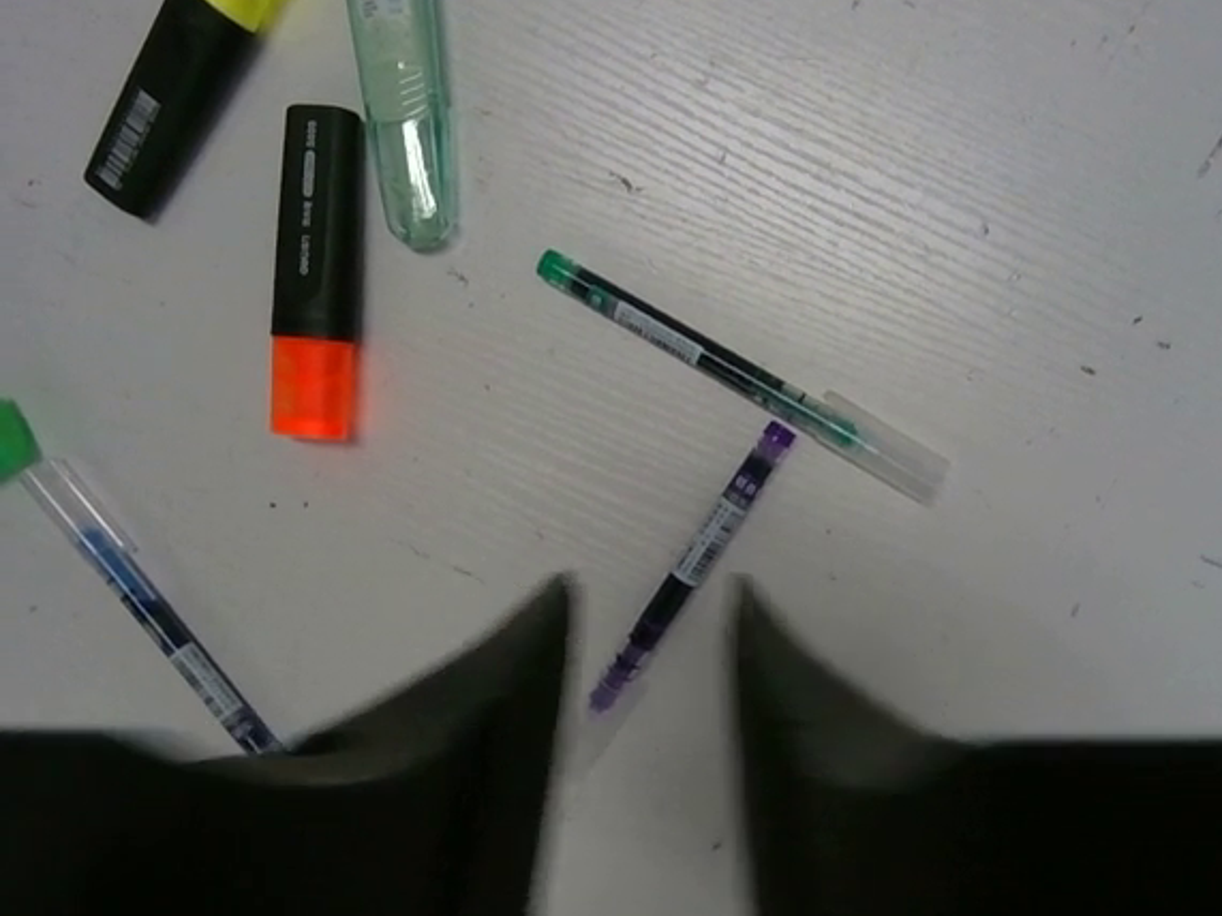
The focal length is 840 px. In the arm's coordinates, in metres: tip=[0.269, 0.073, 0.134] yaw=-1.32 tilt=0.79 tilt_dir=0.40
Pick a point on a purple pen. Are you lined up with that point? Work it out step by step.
Purple pen: pixel (711, 540)
Going straight down, the gripper lands at: (721, 510)
Gap right in the picture ≈ -0.002 m
Gap up in the picture ≈ -0.010 m
Picture right, in the arm's axes = (cos(yaw), sin(yaw)) = (cos(-1.32), sin(-1.32)) = (0.248, -0.969)
Picture up, in the arm's axes = (-sin(yaw), cos(yaw)) = (0.969, 0.248)
Move = gap right × picture right + gap up × picture up = -0.002 × (0.248, -0.969) + (-0.010) × (0.969, 0.248) = (-0.010, -0.001) m
New position = tip + move = (0.269, 0.073) + (-0.010, -0.001) = (0.259, 0.072) m
Length of the move = √((-0.010)² + (-0.001)²) = 0.010 m
Lined up (within 0.02 m)? 0.010 < 0.02, so yes
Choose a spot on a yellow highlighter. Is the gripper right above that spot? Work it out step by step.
Yellow highlighter: pixel (217, 13)
Going straight down, the gripper lands at: (721, 510)
Gap right in the picture ≈ -0.157 m
Gap up in the picture ≈ 0.154 m
Picture right, in the arm's axes = (cos(yaw), sin(yaw)) = (cos(-1.32), sin(-1.32)) = (0.248, -0.969)
Picture up, in the arm's axes = (-sin(yaw), cos(yaw)) = (0.969, 0.248)
Move = gap right × picture right + gap up × picture up = -0.157 × (0.248, -0.969) + 0.154 × (0.969, 0.248) = (0.110, 0.190) m
New position = tip + move = (0.269, 0.073) + (0.110, 0.190) = (0.379, 0.263) m
Length of the move = √(0.110² + 0.190²) = 0.220 m
Lined up (within 0.02 m)? 0.220 ≥ 0.02, so no
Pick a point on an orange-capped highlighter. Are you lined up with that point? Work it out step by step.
Orange-capped highlighter: pixel (315, 304)
Going straight down, the gripper lands at: (721, 510)
Gap right in the picture ≈ -0.129 m
Gap up in the picture ≈ 0.064 m
Picture right, in the arm's axes = (cos(yaw), sin(yaw)) = (cos(-1.32), sin(-1.32)) = (0.248, -0.969)
Picture up, in the arm's axes = (-sin(yaw), cos(yaw)) = (0.969, 0.248)
Move = gap right × picture right + gap up × picture up = -0.129 × (0.248, -0.969) + 0.064 × (0.969, 0.248) = (0.030, 0.141) m
New position = tip + move = (0.269, 0.073) + (0.030, 0.141) = (0.299, 0.214) m
Length of the move = √(0.030² + 0.141²) = 0.144 m
Lined up (within 0.02 m)? 0.144 ≥ 0.02, so no
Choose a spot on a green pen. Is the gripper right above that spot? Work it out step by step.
Green pen: pixel (848, 431)
Going straight down, the gripper lands at: (721, 510)
Gap right in the picture ≈ 0.039 m
Gap up in the picture ≈ 0.025 m
Picture right, in the arm's axes = (cos(yaw), sin(yaw)) = (cos(-1.32), sin(-1.32)) = (0.248, -0.969)
Picture up, in the arm's axes = (-sin(yaw), cos(yaw)) = (0.969, 0.248)
Move = gap right × picture right + gap up × picture up = 0.039 × (0.248, -0.969) + 0.025 × (0.969, 0.248) = (0.034, -0.032) m
New position = tip + move = (0.269, 0.073) + (0.034, -0.032) = (0.303, 0.041) m
Length of the move = √(0.034² + (-0.032)²) = 0.047 m
Lined up (within 0.02 m)? 0.047 ≥ 0.02, so no
